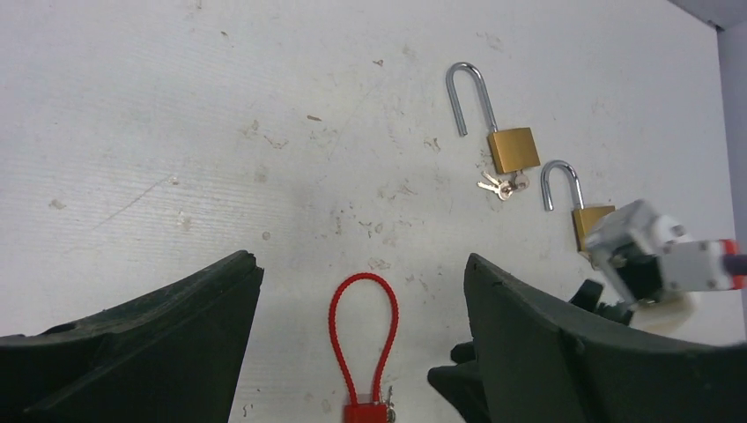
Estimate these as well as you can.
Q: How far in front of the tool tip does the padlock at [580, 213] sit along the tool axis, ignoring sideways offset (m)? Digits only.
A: 0.205
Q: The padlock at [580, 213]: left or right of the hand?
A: right
